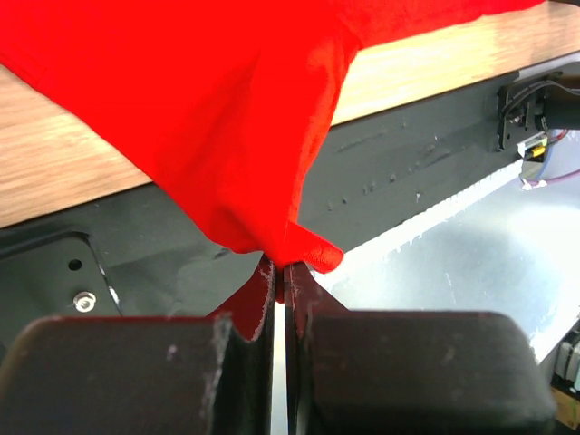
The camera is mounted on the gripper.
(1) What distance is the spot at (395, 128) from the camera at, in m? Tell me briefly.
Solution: Along the camera's viewing axis, the spot at (395, 128) is 0.299 metres out.
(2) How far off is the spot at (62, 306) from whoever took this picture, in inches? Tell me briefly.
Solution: The estimated depth of the spot at (62, 306) from the camera is 7.3 inches.
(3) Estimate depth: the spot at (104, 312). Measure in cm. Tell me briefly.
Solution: The spot at (104, 312) appears at a camera distance of 19.9 centimetres.
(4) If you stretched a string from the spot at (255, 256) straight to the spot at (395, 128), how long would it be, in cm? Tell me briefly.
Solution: The Euclidean distance from the spot at (255, 256) to the spot at (395, 128) measures 16.1 centimetres.
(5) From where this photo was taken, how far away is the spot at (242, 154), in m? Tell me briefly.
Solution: The spot at (242, 154) sits 0.180 metres from the camera.
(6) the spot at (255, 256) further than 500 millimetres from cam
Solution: No
